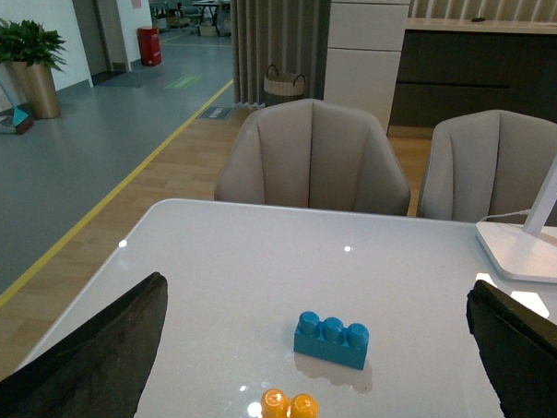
which one is more distant the blue brick located at (x=332, y=340) or the yellow block located at (x=289, y=410)
=> The blue brick.
Estimate how far from the lens point (x=479, y=178) is.
=> 0.835 meters.
How far is it from point (x=479, y=178) over to the blue brick located at (x=332, y=340)?
=> 0.591 meters.
